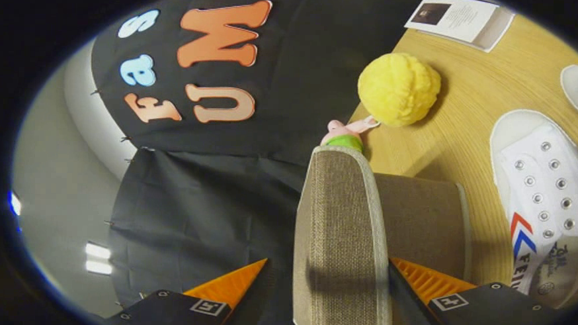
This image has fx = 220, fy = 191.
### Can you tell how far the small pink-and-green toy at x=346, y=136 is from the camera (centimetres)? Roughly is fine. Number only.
52

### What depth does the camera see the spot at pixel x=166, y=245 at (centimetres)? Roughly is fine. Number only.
90

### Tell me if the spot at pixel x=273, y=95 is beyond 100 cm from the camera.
nope

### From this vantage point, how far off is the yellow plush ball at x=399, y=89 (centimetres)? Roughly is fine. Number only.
24

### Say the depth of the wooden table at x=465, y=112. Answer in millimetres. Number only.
189

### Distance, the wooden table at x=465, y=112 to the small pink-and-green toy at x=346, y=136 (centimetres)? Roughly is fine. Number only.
33

